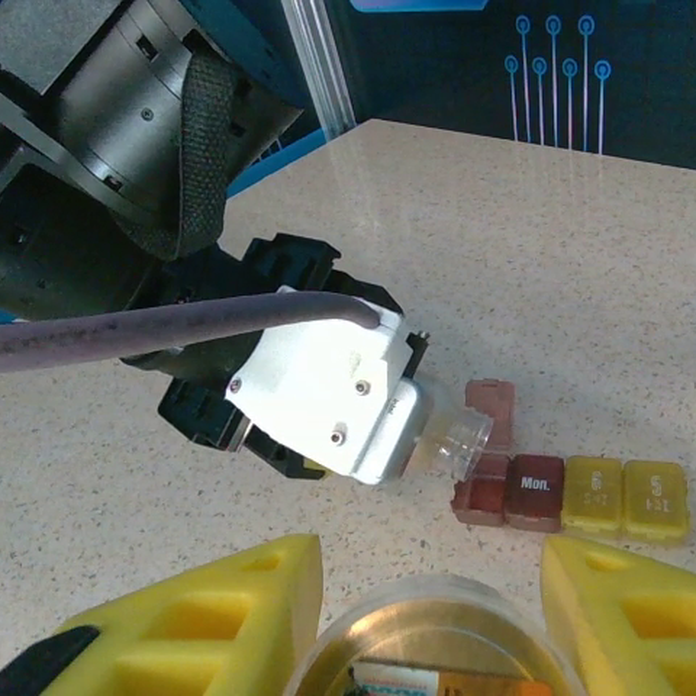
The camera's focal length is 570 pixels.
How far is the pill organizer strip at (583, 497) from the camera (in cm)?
28.4
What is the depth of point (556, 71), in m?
0.586
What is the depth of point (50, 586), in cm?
33.4
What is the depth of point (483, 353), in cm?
41.2
